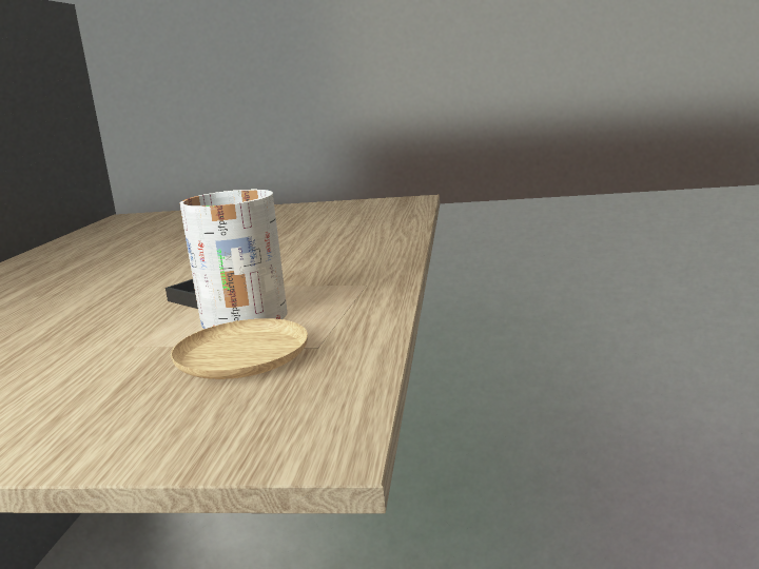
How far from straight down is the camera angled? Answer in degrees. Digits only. 73
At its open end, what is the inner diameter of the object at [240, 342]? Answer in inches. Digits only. 7
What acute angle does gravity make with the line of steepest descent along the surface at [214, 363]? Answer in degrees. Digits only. 90
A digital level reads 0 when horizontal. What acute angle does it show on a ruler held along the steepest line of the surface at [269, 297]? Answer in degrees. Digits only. 90
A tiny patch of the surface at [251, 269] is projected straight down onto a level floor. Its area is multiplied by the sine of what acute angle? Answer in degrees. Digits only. 0
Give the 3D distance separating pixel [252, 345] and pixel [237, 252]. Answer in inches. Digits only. 5
